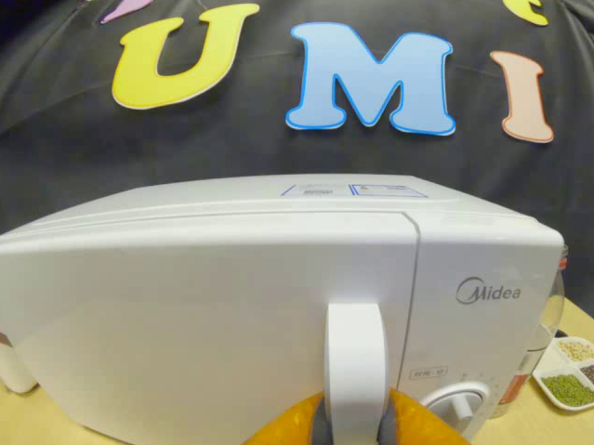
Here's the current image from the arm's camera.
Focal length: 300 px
The point at 121,176 is at a depth of 23 inches.
The point at 210,235 is at a depth of 4 inches.
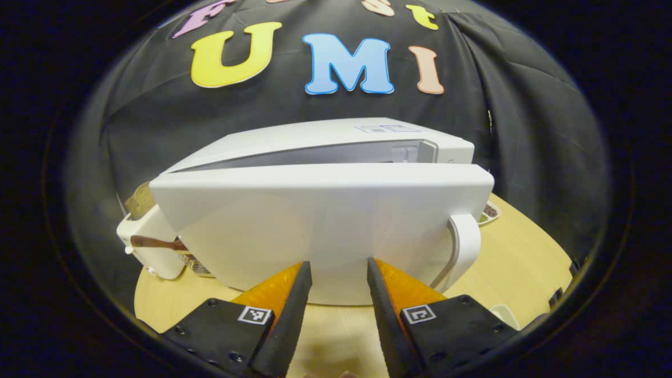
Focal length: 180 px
The point at 445,201 is at a depth of 4 inches.
The point at 343,178 is at a depth of 4 inches.
